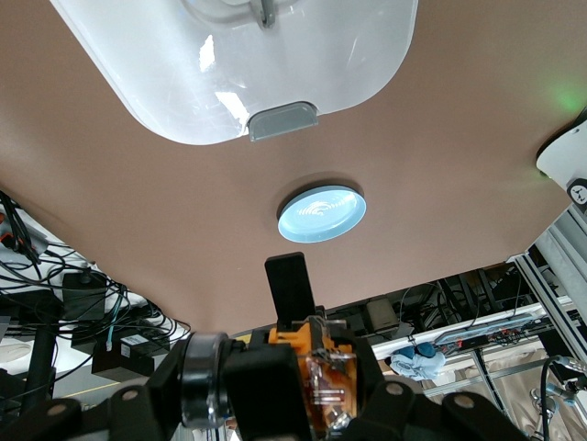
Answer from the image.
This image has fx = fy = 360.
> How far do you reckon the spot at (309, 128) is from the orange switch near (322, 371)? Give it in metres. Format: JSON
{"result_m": 0.457}
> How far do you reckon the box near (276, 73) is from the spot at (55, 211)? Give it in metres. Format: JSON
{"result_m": 0.484}
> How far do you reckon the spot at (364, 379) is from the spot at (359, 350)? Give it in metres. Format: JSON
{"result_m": 0.020}
